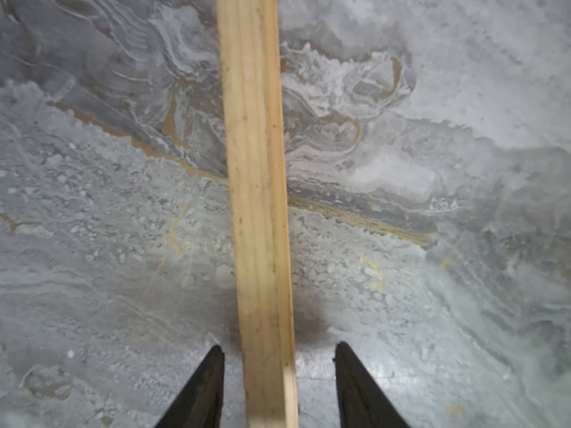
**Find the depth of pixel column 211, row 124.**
About 0.097 meters.

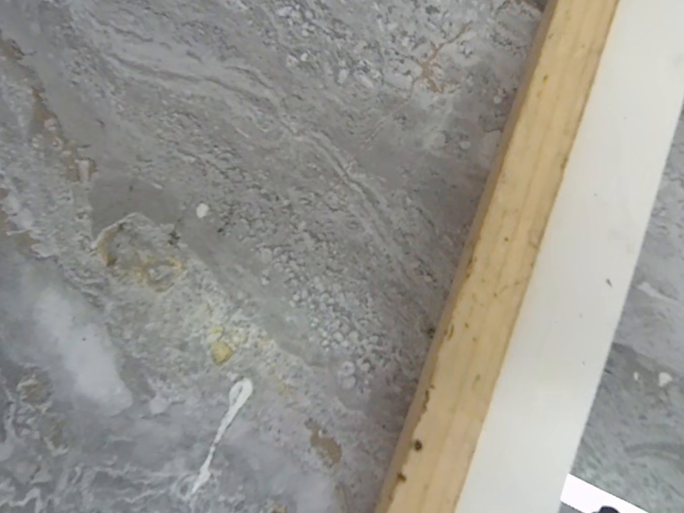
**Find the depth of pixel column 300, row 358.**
About 0.166 meters.

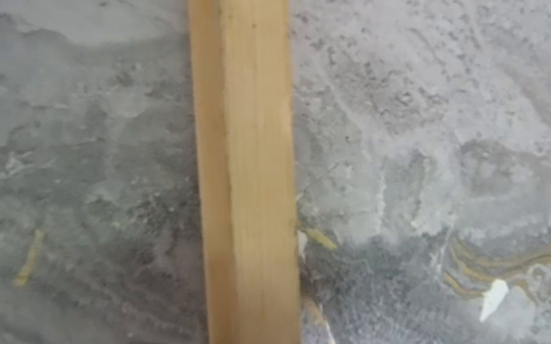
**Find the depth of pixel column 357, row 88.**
About 0.112 meters.

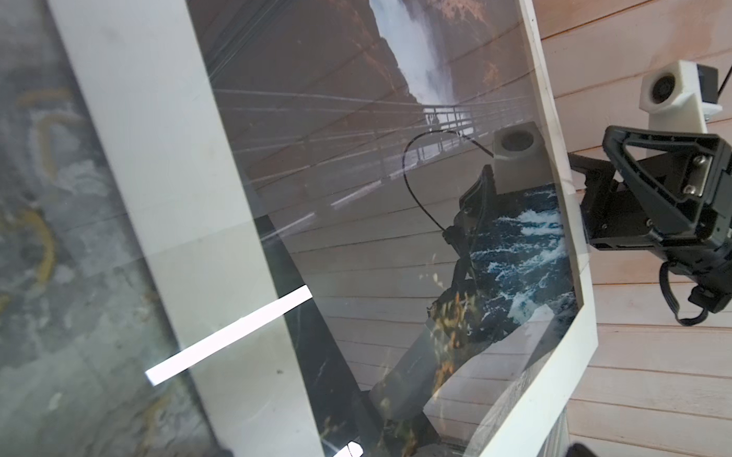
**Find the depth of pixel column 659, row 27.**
About 0.384 meters.

